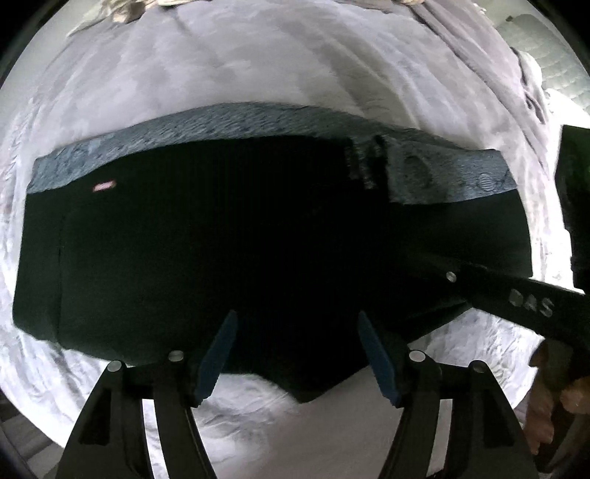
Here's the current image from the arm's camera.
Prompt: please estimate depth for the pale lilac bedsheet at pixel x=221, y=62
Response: Close to 15.9 centimetres.

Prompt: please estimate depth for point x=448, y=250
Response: Close to 15.0 centimetres.

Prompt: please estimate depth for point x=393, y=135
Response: Close to 17.1 centimetres.

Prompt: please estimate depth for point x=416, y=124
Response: Close to 17.9 centimetres.

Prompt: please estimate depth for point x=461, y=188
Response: Close to 17.3 centimetres.

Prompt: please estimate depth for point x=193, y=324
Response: Close to 13.6 centimetres.

